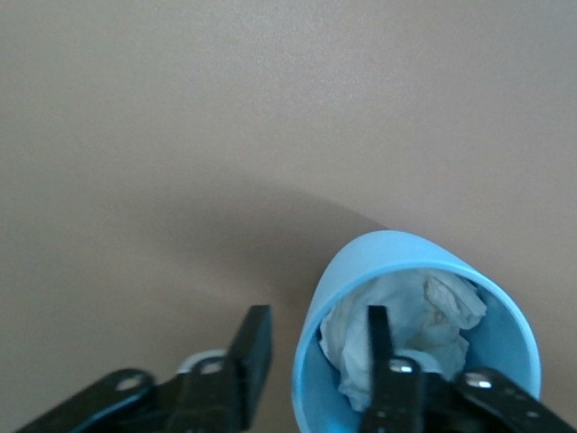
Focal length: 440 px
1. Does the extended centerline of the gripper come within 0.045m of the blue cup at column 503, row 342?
no
